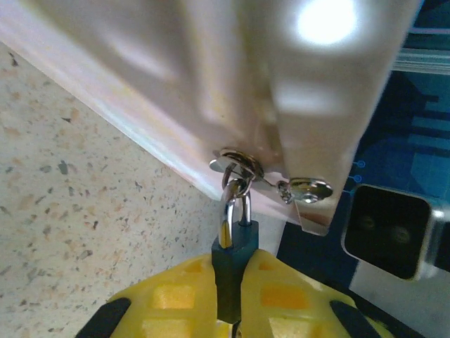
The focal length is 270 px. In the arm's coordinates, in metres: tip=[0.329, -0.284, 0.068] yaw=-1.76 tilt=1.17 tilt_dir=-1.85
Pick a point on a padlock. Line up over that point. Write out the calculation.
Padlock: at (230, 264)
Where the gripper would land: (103, 222)
Gap right in the picture ~ -0.009 m (measured in the arm's xy plane; from this camera angle, the point appears right of the landing spot)
Gap up in the picture ~ 0.015 m (measured in the arm's xy plane; from this camera angle, the point appears below the landing spot)
Picture right, in the arm's axes = (cos(yaw), sin(yaw)) = (cos(-1.76), sin(-1.76)) = (-0.188, -0.982)
Picture up, in the arm's axes = (-sin(yaw), cos(yaw)) = (0.982, -0.188)
Move = gap right * picture right + gap up * picture up = -0.009 * (-0.188, -0.982) + 0.015 * (0.982, -0.188) = (0.016, 0.006) m
Goal = tip + move = (0.329, -0.284) + (0.016, 0.006) = (0.345, -0.278) m
Distance to move = sqrt(0.016**2 + 0.006**2) = 0.017 m
Already lined up (within 0.02 m)? 0.017 < 0.02, so yes
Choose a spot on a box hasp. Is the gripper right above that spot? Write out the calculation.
Box hasp: at (238, 163)
Where the gripper would land: (103, 222)
Gap right in the picture ~ 0.016 m
Gap up in the picture ~ 0.033 m
Picture right, in the arm's axes = (cos(yaw), sin(yaw)) = (cos(-1.76), sin(-1.76)) = (-0.188, -0.982)
Picture up, in the arm's axes = (-sin(yaw), cos(yaw)) = (0.982, -0.188)
Move = gap right * picture right + gap up * picture up = 0.016 * (-0.188, -0.982) + 0.033 * (0.982, -0.188) = (0.029, -0.022) m
Goal = tip + move = (0.329, -0.284) + (0.029, -0.022) = (0.358, -0.306) m
Distance to move = sqrt(0.029**2 + (-0.022)**2) = 0.036 m
Lined up (within 0.02 m)? 0.036 >= 0.02, so no
